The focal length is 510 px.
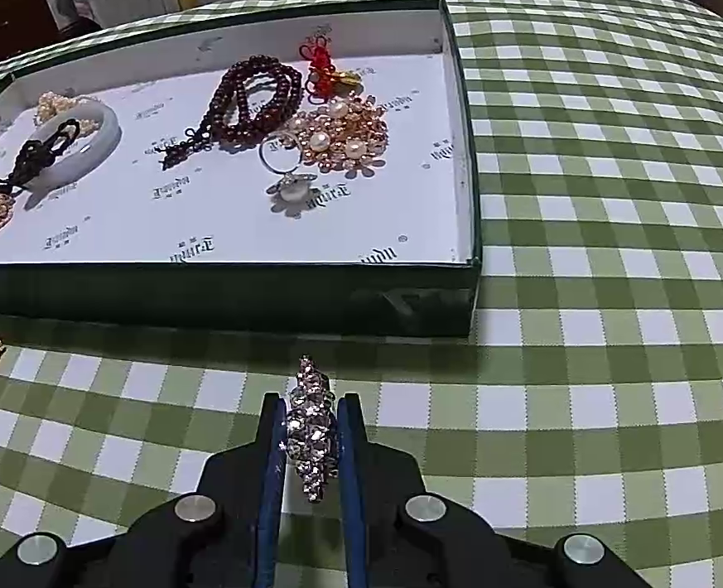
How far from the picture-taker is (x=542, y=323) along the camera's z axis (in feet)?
0.529

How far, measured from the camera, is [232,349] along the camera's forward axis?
16.7cm

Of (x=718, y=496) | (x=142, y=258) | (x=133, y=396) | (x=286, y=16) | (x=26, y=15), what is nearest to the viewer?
(x=718, y=496)

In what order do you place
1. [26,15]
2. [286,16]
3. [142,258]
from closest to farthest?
[142,258], [286,16], [26,15]

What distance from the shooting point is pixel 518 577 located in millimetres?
65

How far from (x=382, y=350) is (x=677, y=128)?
0.676 ft

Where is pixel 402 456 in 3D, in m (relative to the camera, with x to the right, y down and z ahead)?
(0.008, 0.030, 0.091)

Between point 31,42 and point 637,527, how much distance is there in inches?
93.00

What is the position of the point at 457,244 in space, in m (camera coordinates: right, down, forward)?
(0.035, -0.018, 0.184)

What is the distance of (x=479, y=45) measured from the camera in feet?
0.952

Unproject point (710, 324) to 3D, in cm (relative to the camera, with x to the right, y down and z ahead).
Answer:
(12.6, 1.1, 15.2)

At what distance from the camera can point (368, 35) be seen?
0.280 m

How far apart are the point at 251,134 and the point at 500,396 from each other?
172 millimetres

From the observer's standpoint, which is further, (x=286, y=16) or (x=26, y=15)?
(x=26, y=15)

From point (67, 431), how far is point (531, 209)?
0.192 metres

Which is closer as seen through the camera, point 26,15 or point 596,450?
point 596,450

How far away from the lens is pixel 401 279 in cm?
13.8

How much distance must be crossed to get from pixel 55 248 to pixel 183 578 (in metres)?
0.200

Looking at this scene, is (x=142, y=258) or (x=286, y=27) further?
(x=286, y=27)

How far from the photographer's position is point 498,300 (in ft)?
0.555

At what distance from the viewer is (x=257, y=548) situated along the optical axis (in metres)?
0.069

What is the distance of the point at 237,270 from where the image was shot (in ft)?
0.464

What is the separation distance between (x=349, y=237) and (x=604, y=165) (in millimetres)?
123
